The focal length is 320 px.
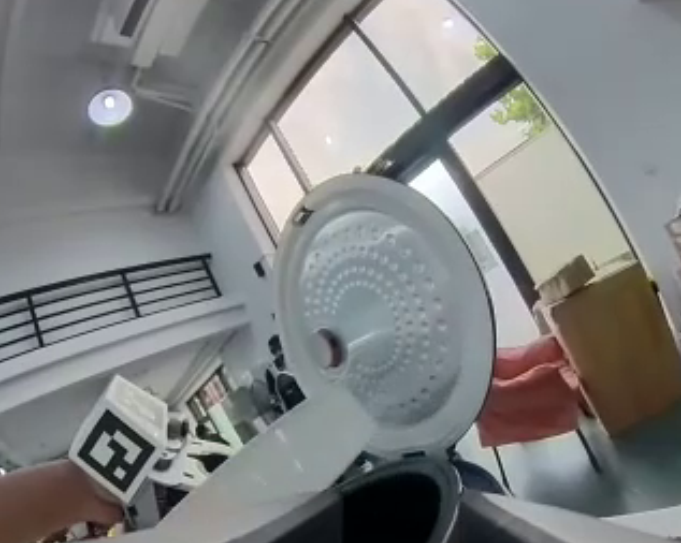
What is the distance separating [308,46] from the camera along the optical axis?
3.728m

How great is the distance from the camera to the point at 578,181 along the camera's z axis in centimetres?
223.9

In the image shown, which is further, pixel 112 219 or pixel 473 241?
pixel 112 219

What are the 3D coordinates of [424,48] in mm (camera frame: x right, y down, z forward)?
(751, -2289, 2989)

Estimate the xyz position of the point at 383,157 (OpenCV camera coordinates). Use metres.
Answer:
(0.426, -1.205, 3.393)

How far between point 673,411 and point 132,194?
6.574 meters

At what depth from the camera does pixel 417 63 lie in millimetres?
3054

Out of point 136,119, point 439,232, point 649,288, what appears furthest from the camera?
point 136,119

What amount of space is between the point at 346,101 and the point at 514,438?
3.742 meters

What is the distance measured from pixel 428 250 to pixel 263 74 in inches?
182.98

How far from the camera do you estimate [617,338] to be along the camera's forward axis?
1194 mm

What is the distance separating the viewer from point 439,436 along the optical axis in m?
0.245

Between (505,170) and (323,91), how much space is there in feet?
8.021

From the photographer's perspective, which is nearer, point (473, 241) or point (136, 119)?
point (473, 241)

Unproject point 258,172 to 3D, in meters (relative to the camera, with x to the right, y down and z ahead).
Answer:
(-1.194, -1.445, 4.796)

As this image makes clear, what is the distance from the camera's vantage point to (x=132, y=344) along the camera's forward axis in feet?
11.927

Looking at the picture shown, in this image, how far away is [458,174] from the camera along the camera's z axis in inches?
115.45

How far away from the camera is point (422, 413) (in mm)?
265

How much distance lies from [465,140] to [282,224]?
8.648ft

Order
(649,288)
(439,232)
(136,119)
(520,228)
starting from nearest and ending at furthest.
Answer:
1. (439,232)
2. (649,288)
3. (520,228)
4. (136,119)

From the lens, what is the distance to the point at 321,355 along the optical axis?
0.338 meters

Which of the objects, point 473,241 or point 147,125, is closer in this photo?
point 473,241

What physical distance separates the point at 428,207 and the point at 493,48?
3.330 metres
